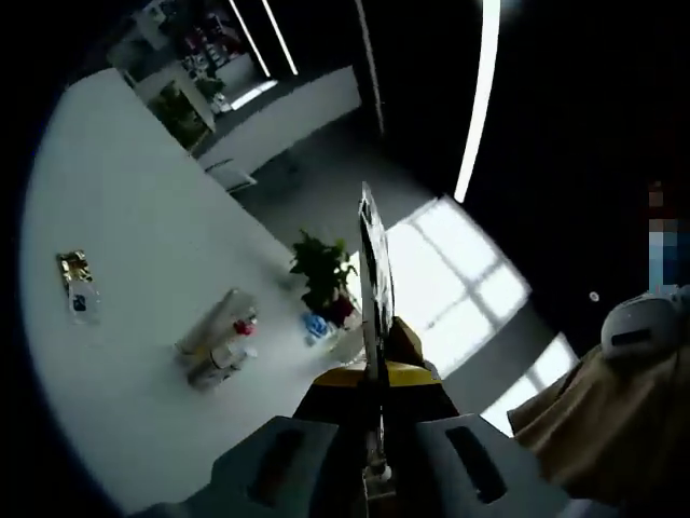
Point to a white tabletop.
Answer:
(129, 249)

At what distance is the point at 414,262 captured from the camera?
255.1 cm

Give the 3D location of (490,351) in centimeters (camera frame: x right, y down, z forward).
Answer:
(131.4, 92.3, 207.2)

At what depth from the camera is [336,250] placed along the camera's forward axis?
117.4 centimetres

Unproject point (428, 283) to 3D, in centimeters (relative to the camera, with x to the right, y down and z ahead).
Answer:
(67.5, 20.1, 246.1)

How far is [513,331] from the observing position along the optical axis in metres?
2.08

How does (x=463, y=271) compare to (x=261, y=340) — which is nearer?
(x=261, y=340)

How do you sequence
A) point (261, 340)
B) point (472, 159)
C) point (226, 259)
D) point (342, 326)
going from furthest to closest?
point (472, 159)
point (342, 326)
point (226, 259)
point (261, 340)

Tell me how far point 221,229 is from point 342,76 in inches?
99.02

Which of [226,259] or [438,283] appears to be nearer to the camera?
[226,259]

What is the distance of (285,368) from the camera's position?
22.06 inches

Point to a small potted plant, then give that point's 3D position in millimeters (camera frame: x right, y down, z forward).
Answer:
(321, 272), at (-220, 36, 1088)

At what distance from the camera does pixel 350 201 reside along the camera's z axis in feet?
9.21

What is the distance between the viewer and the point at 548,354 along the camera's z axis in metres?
1.91

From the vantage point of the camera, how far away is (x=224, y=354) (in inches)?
9.72

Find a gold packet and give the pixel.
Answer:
[73,270]

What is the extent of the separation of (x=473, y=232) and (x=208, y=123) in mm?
3204

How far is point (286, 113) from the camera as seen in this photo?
2117 millimetres

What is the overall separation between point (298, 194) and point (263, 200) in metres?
0.54

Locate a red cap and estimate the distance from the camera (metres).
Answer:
(245,326), 0.303 metres

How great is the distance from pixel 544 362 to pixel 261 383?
2.87 metres
